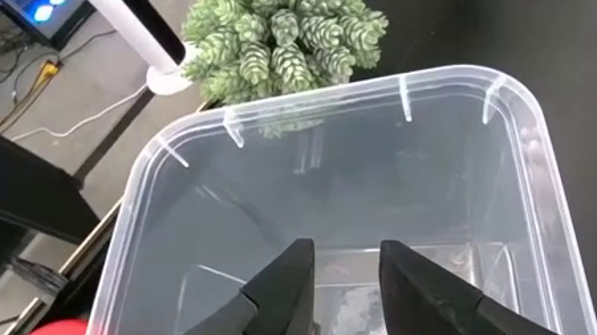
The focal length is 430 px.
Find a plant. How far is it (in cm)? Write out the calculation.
Pixel: (276, 19)
Edge pixels: (184, 36), (364, 2)
Size in pixels = √((364 − 184)² + (36 − 2)²) = 183 px
Real size ≈ 13.1 cm
Distance = focal length × real size ÷ size in pixels = 430 × 13.1 ÷ 183 = 30.8 cm
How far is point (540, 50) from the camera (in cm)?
34.6
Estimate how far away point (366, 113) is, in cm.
19.7
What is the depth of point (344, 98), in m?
0.194
